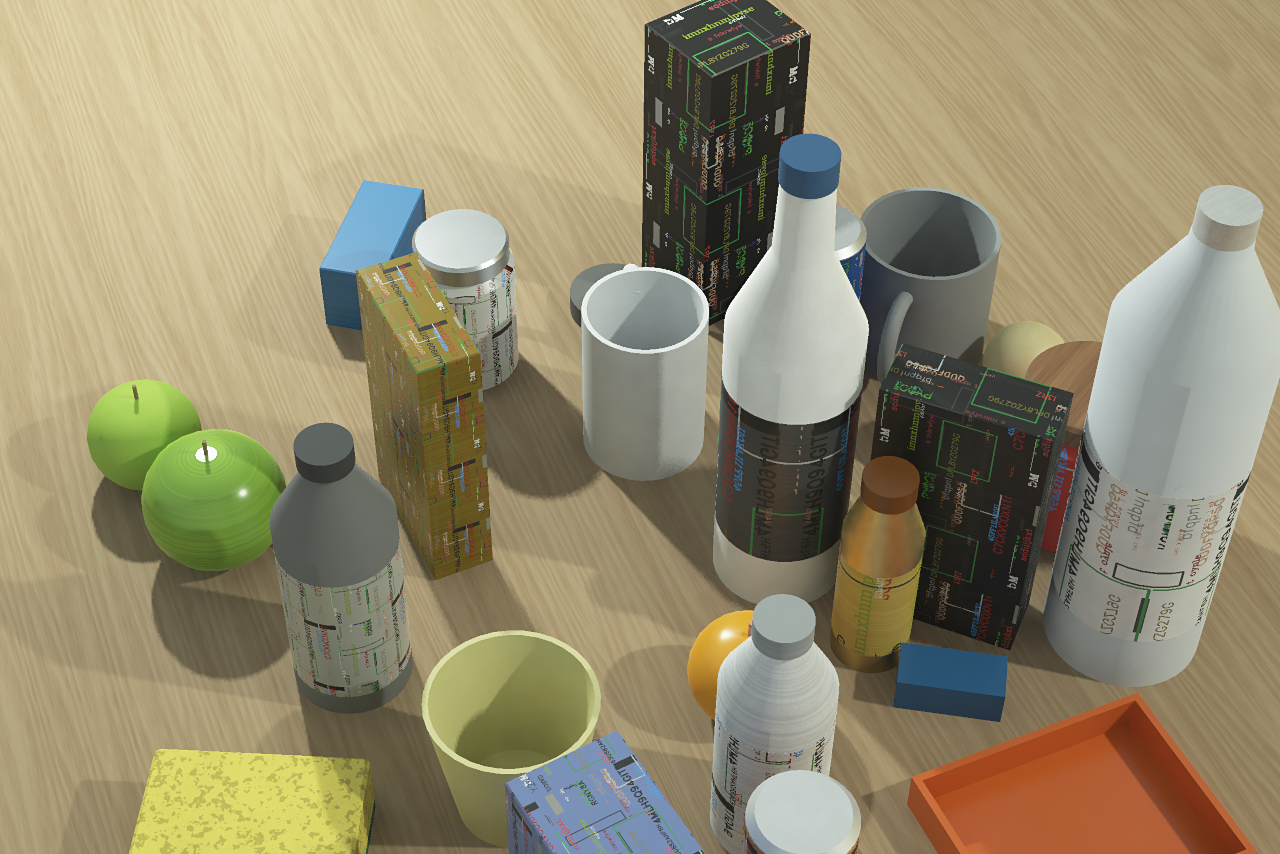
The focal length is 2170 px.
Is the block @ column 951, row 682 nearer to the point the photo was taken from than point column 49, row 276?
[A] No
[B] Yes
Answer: [B] Yes
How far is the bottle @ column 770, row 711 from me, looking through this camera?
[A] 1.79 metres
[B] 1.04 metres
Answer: [B] 1.04 metres
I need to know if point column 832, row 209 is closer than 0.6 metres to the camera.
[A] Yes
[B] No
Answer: [B] No
